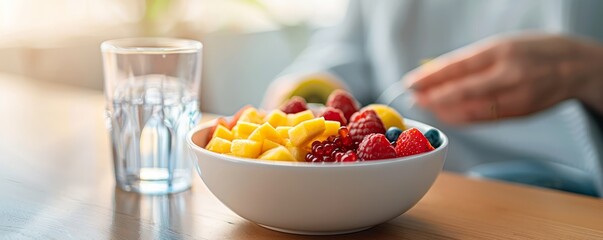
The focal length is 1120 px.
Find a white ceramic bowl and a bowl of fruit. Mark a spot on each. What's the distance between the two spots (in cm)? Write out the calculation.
White ceramic bowl: at (317, 187), depth ≈ 65.7 cm
Bowl of fruit: at (319, 164), depth ≈ 65.6 cm
Difference across the image ≈ 1.4 cm
Depth difference = 65.7 - 65.6 = 0.1 cm
Distance = √(difference across the image² + depth difference²) = √(1.4² + 0.1²) = 1.4 cm
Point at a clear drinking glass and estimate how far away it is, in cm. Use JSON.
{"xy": [151, 110], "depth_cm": 81.9}
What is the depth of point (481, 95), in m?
0.978
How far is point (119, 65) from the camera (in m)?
0.808
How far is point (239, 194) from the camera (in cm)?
68.0
